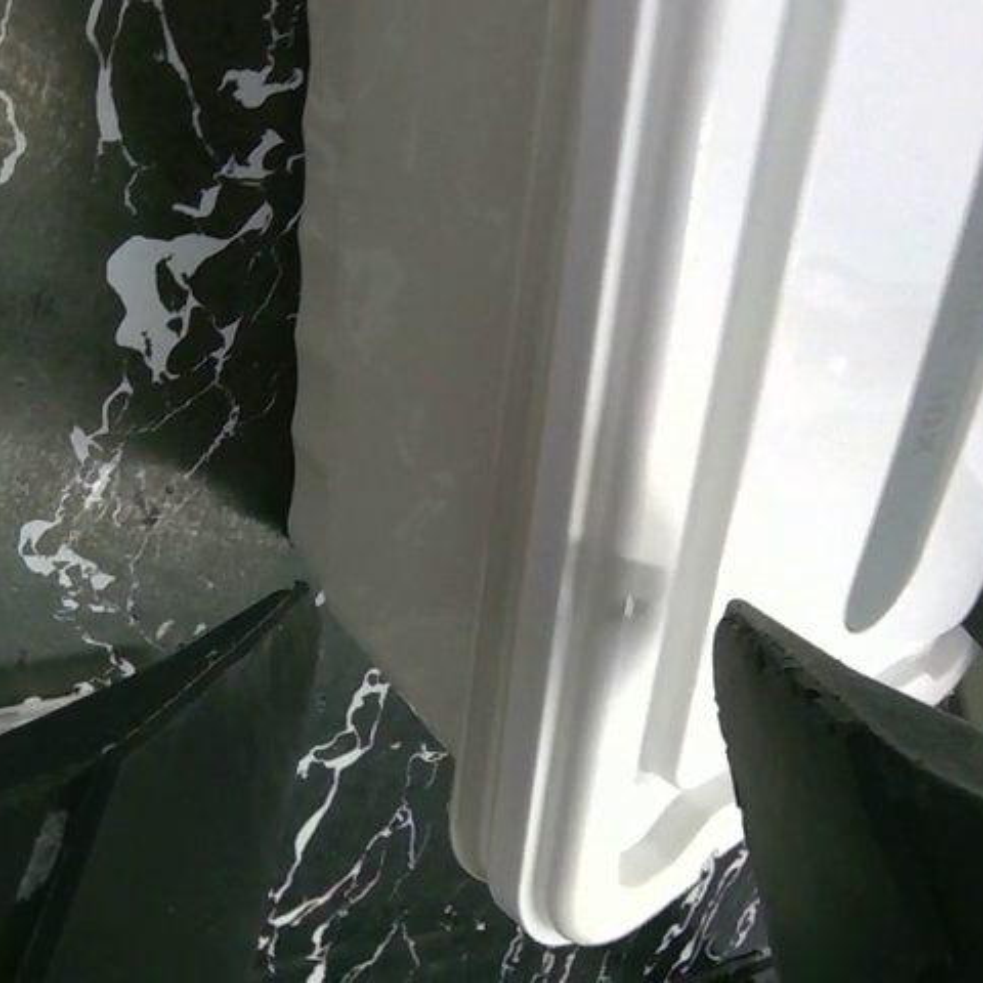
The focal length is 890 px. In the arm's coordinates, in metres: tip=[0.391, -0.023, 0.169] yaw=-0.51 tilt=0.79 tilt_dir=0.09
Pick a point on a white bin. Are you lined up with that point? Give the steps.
White bin: pixel (721, 236)
Where the gripper would land, going straight down: (177, 381)
Gap right in the image ~ 0.033 m
Gap up in the image ~ 0.058 m
Image right, in the arm's axes = (cos(yaw), sin(yaw)) = (cos(-0.51), sin(-0.51)) = (0.873, -0.488)
Image up, in the arm's axes = (-sin(yaw), cos(yaw)) = (0.488, 0.873)
Move = gap right * image right + gap up * image up = 0.033 * (0.873, -0.488) + 0.058 * (0.488, 0.873) = (0.057, 0.035) m
Target = tip + move = (0.391, -0.023) + (0.057, 0.035) = (0.448, 0.012) m
Length of the move = sqrt(0.057**2 + 0.035**2) = 0.067 m
Lined up (within 0.02 m)? 0.067 >= 0.02, so no
